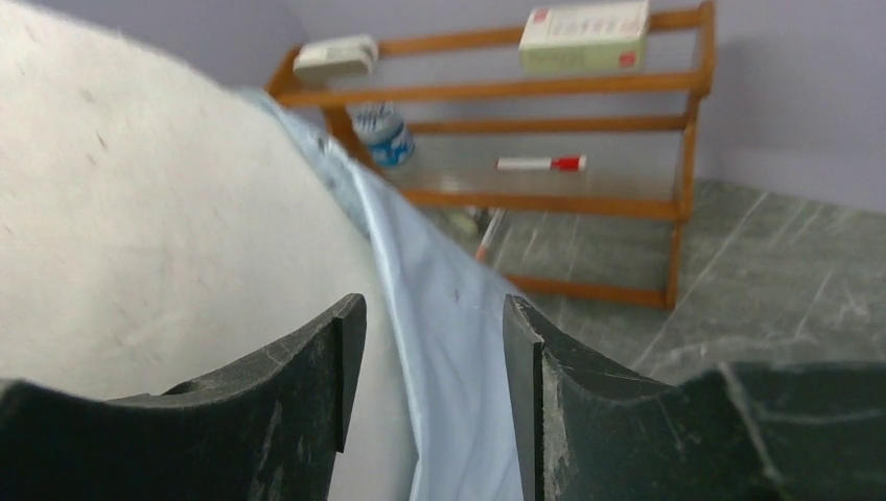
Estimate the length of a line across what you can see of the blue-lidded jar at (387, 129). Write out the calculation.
Real size ≈ 6.0 cm
Edge pixels: (365, 145), (402, 120)
Size in the image = √((402 − 365)² + (145 − 120)²) = 45 px
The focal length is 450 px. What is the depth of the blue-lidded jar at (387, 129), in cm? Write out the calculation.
Distance = focal length × real size ÷ size in the image = 450 × 6.0 ÷ 45 = 60.0 cm
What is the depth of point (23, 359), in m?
0.154
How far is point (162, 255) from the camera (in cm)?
18.2
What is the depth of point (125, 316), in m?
0.172
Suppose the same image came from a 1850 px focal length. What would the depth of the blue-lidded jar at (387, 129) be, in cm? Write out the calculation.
Distance = focal length × real size ÷ size in the image = 1850 × 6.0 ÷ 45 = 246.7 cm
